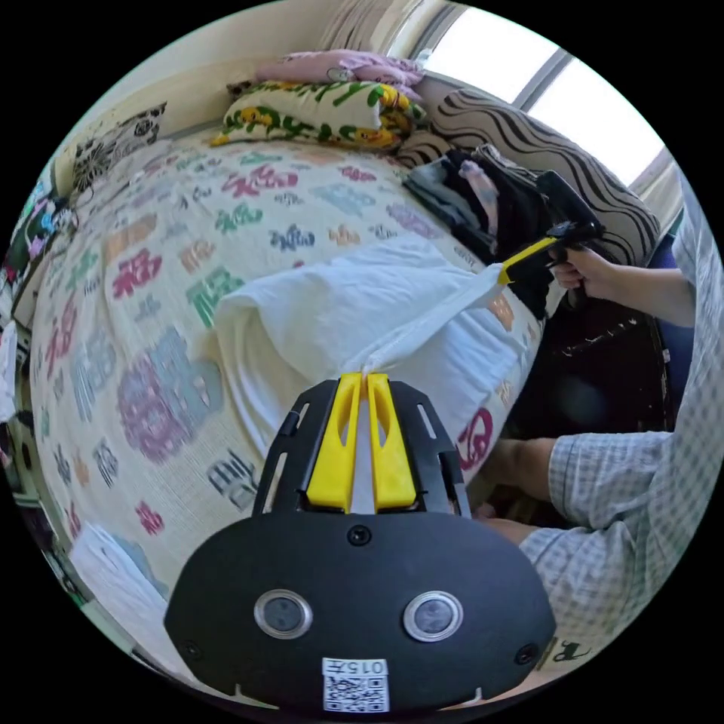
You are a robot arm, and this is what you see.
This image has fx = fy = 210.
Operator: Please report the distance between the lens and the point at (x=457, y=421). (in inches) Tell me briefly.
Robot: 11.0 inches.
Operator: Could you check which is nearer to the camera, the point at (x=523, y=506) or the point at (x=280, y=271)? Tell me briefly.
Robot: I'd say the point at (x=280, y=271).
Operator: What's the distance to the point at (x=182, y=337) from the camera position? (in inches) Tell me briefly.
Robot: 8.5 inches.
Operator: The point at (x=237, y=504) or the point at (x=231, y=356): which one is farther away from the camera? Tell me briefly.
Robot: The point at (x=231, y=356) is further away.
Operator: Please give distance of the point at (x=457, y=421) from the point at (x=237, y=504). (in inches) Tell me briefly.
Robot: It comes to 11.9 inches.
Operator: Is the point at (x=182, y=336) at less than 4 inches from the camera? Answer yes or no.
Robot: No.
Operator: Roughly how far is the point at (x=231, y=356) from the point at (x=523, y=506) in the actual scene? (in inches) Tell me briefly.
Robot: I get 39.0 inches.
